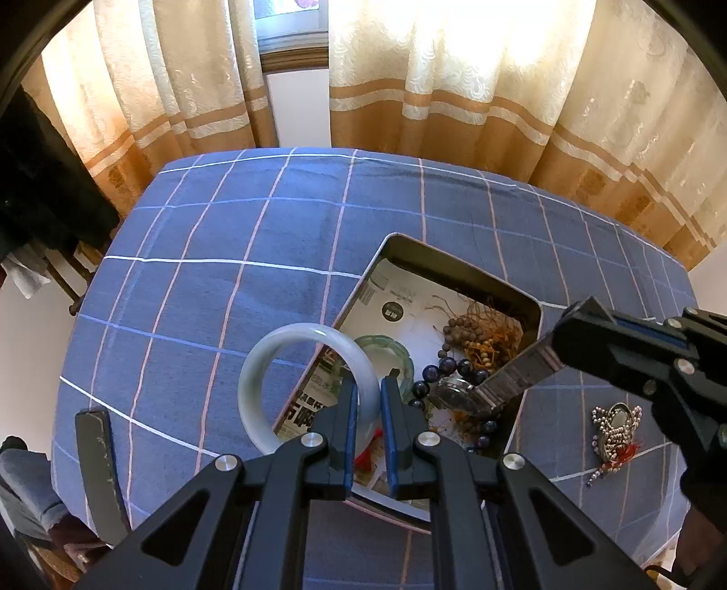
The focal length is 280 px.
Operator: I need the actual distance from pixel <559, 267> to the dark beads near <464, 368>, not the on-screen one. No need to be exact. Spell it out.
Robot: Eight inches
Operator: Where along the depth axis is the dark beads near <464, 368>, counting from the camera? No need to be exact. Spell it out.
Robot: Eight inches
Operator: Depth estimate for pixel <252, 224>, please. No need to be exact. Spell it out.
Robot: Eleven inches
Operator: 23 inches — is pixel <414, 297> closer than that to the camera?
Robot: Yes
